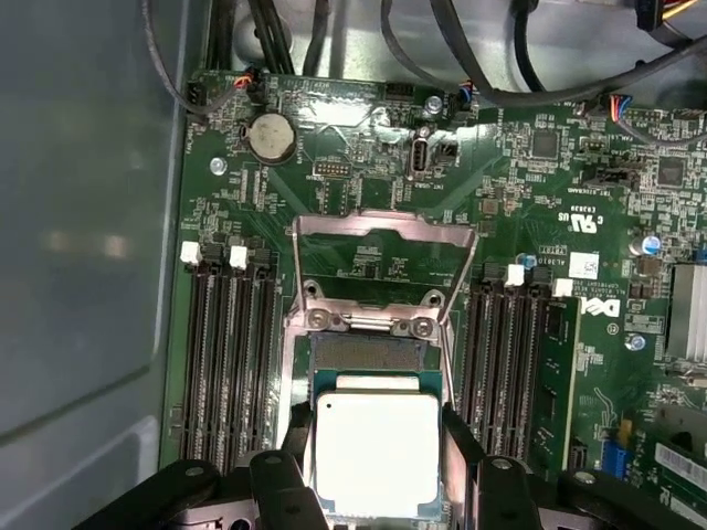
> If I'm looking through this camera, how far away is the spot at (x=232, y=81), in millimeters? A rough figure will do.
Approximately 198mm
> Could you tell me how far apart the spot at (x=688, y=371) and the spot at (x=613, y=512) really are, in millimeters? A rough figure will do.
Approximately 137mm
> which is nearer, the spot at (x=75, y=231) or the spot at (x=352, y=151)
The spot at (x=75, y=231)
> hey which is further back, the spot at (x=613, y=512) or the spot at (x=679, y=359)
The spot at (x=679, y=359)
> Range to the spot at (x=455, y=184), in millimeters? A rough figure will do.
Approximately 197mm
